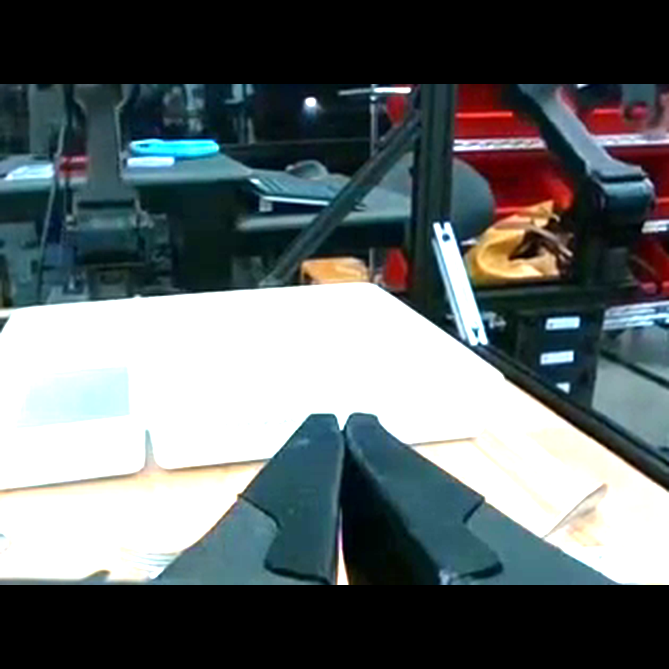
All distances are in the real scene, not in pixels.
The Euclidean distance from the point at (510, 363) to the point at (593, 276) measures 26.1cm.
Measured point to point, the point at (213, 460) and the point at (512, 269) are 140.0cm apart.
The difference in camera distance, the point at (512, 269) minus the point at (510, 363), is 106.8cm.
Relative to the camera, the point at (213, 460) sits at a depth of 47.3cm.
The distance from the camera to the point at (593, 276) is 87.5cm.
